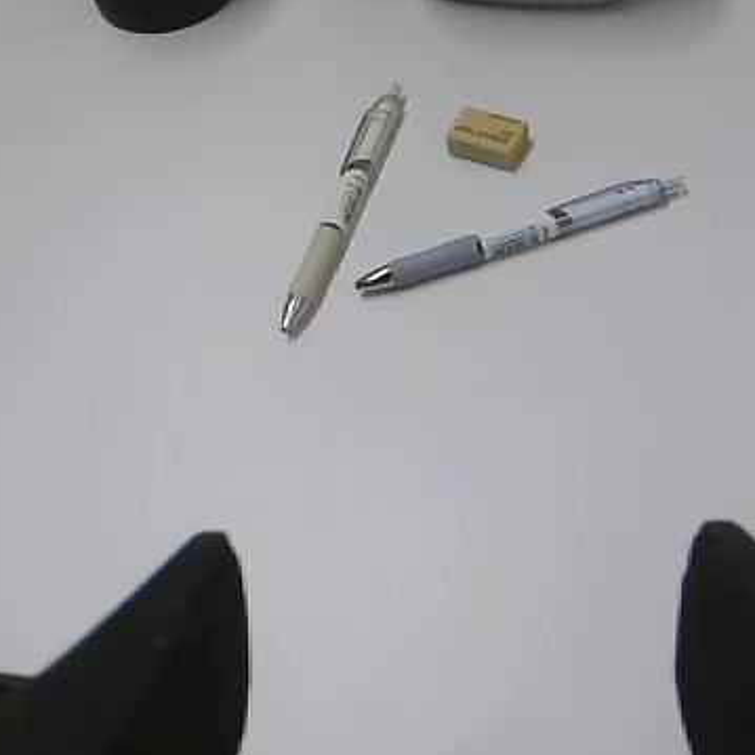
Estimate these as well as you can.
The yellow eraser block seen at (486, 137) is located 355 millimeters from the end effector's fingertips.
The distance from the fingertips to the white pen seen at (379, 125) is 376 millimeters.
